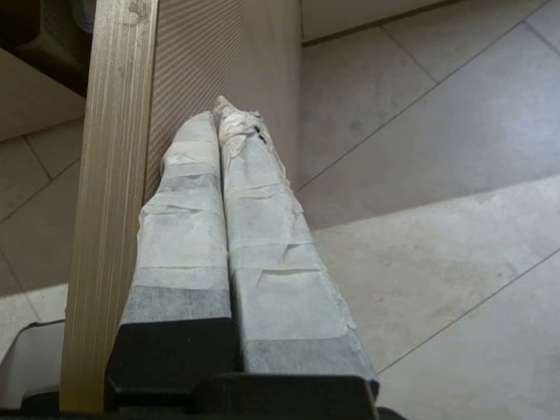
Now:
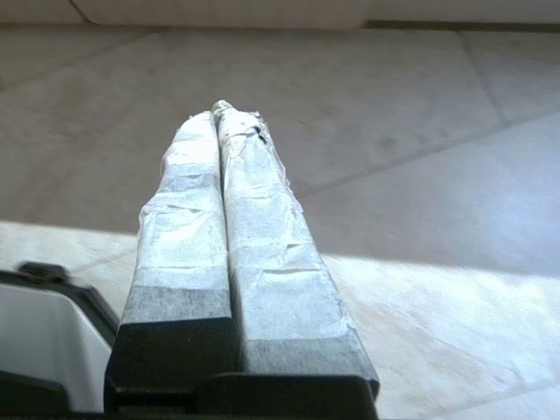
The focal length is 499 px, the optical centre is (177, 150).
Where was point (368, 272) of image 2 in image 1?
[374, 226]
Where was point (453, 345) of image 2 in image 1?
[455, 260]
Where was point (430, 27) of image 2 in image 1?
[357, 30]
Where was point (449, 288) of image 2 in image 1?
[437, 218]
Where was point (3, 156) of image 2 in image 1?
[70, 230]
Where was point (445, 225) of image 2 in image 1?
[418, 172]
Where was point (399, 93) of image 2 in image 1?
[351, 85]
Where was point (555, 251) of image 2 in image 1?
[507, 165]
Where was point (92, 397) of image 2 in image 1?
hidden
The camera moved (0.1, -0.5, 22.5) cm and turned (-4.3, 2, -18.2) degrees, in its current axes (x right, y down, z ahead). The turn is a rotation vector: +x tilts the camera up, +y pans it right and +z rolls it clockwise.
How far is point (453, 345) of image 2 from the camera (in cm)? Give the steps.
In image 1: (455, 260)
Lens distortion: small
Without the rotation = (455, 260) rotated by (4.3, -2, 18.2) degrees = (387, 296)
Shift in x = 387 - 453 = -66 px
Pixels from centre = 387 - 177 = 210 px
Depth = (focal length × move right - pixels from centre × move ahead) / shift = (499 × 0.1 - 210 × 22.5) / (-66) = (49.9 - 4725) / (-66) = -4675.1 / (-66) = 70.8 cm
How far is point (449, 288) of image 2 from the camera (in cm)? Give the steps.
In image 1: (437, 218)
Lens distortion: small
Without the rotation = (437, 218) rotated by (4.3, -2, 18.2) degrees = (385, 253)
Shift in x = 385 - 449 = -64 px
Pixels from centre = 385 - 177 = 208 px
Depth = (focal length × move right - pixels from centre × move ahead) / shift = (499 × 0.1 - 208 × 22.5) / (-64) = (49.9 - 4680) / (-64) = -4630.1 / (-64) = 72.3 cm
